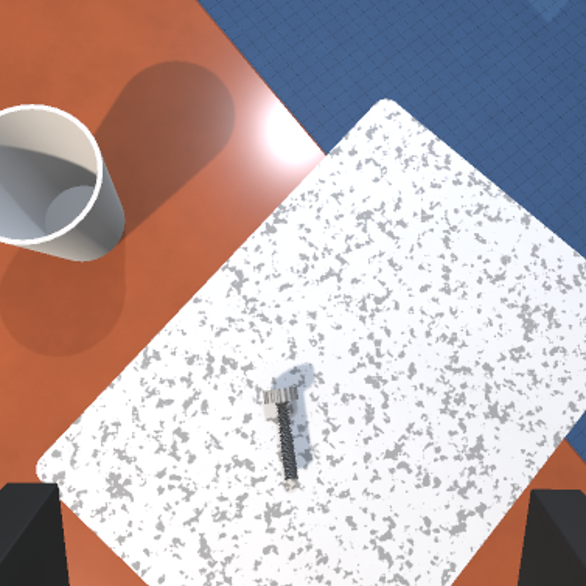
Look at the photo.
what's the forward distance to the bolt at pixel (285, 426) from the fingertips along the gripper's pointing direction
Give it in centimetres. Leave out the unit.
25.6
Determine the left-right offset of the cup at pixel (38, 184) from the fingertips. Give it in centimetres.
18.4 to the left
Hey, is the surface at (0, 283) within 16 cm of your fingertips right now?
Nope.
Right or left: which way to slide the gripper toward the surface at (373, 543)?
right
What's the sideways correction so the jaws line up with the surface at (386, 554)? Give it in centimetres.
6.1 to the right
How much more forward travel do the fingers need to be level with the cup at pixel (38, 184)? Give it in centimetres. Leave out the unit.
31.1
